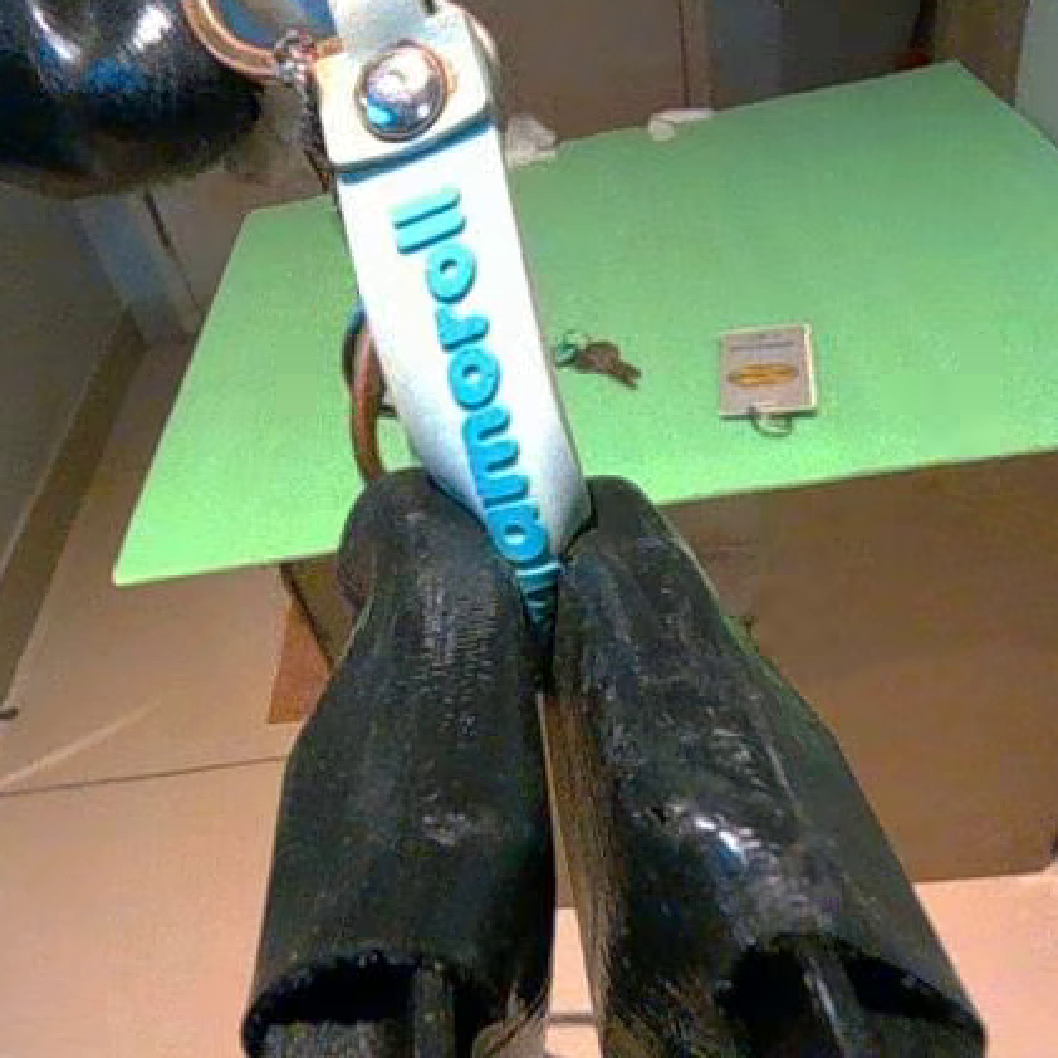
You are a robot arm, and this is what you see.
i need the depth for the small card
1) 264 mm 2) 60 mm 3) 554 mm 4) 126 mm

3

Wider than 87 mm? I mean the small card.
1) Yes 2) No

2

